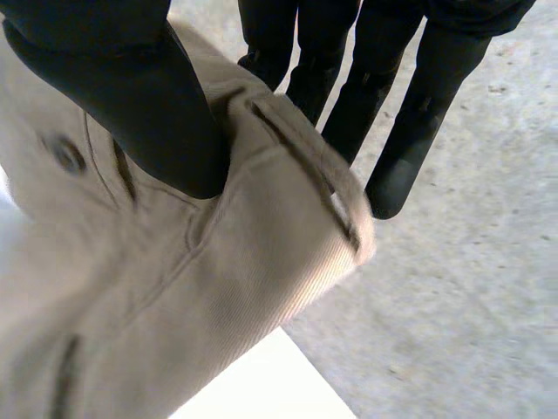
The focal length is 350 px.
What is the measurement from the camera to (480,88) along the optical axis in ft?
1.843

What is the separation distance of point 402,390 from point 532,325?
0.239 metres

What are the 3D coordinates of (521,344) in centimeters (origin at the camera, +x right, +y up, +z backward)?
(39.4, -22.1, -54.5)

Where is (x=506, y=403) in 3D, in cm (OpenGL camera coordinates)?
(37.5, -32.0, -55.2)

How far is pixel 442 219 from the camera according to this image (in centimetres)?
58.7

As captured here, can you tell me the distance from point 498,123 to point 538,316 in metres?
0.313

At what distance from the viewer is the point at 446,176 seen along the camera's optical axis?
22.99 inches

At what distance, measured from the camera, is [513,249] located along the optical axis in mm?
549

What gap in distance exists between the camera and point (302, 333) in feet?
2.179

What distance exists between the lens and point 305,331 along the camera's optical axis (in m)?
0.662

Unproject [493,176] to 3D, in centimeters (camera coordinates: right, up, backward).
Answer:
(35.5, 4.9, -55.8)

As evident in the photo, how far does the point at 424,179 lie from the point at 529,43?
25.7 cm

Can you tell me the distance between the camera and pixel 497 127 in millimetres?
554

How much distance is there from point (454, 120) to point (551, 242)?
0.243 m

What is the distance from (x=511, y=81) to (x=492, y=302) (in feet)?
1.176

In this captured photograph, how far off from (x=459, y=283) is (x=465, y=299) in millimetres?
29

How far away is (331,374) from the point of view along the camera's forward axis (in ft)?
2.122

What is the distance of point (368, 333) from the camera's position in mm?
626
